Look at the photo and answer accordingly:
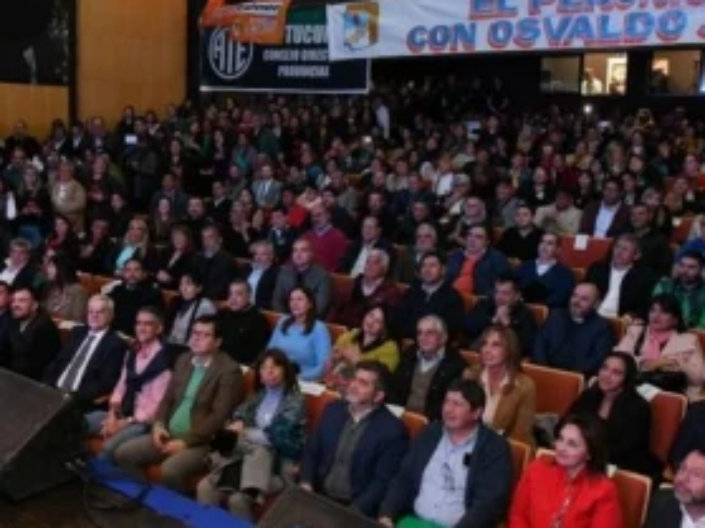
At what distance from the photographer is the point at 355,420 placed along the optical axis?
3.16m

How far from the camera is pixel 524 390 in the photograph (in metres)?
3.44

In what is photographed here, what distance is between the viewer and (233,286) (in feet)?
14.9

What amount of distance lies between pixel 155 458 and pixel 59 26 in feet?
25.8

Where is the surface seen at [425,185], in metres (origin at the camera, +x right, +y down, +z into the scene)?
(0.56, -0.63, 6.98)

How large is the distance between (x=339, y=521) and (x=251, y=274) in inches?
141

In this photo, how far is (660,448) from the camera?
137 inches

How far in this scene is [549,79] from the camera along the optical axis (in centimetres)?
1201

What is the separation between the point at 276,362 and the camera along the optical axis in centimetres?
351

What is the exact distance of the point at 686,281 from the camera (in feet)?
15.0

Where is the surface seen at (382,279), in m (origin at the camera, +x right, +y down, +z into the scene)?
(0.16, 0.08, 5.03)

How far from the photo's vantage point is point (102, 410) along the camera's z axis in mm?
3894

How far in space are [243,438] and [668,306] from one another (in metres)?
1.95

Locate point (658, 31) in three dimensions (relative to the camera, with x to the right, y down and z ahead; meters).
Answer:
(2.45, -1.89, 7.31)

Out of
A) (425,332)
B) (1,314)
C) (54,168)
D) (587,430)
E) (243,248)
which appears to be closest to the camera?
(587,430)

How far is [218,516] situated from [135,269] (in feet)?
8.52

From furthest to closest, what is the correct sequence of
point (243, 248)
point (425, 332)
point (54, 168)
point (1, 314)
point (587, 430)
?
point (54, 168) > point (243, 248) > point (1, 314) > point (425, 332) > point (587, 430)

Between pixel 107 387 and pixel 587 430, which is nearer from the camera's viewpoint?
pixel 587 430

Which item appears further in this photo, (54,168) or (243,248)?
(54,168)

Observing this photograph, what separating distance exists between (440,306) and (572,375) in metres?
1.02

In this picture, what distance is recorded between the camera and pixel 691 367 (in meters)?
3.81

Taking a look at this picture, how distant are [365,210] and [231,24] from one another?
4.95 metres

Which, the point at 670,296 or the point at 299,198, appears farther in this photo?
the point at 299,198
